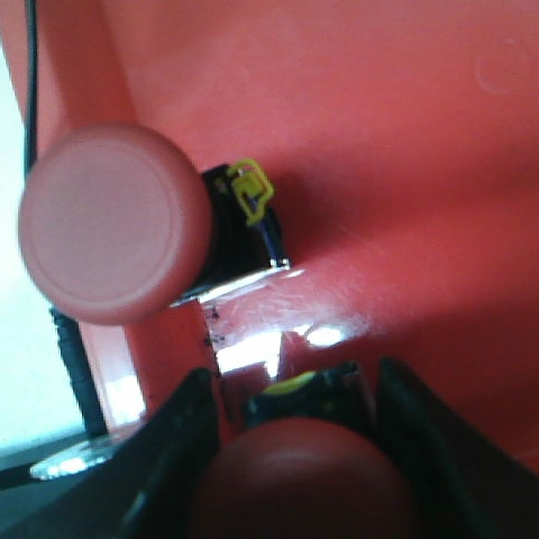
Operator: to point at the red tray at <474, 168> how must the gripper move in left right and up down
(a) 5.2 cm right, 3.6 cm down
(b) 5.2 cm right, 3.6 cm up
(c) 5.2 cm left, 3.6 cm up
(d) 5.2 cm left, 3.6 cm down
Robot: (b) 5.2 cm right, 3.6 cm up
Operator: to point at the yellow clip at <249, 191> how must the gripper move in left right and up down
(a) 1.4 cm left, 3.7 cm up
(b) 1.4 cm left, 3.7 cm down
Robot: (a) 1.4 cm left, 3.7 cm up
Operator: how far left or right do the fingers have to go to be in line with the red button at <302, 483>
Robot: 0.1 cm left
Operator: What forward distance along the approach axis separates the fingertips from the red tray at <474, 168>?
(a) 7.0 cm
(b) 3.1 cm
(c) 10.5 cm
(d) 4.6 cm
Robot: (a) 7.0 cm
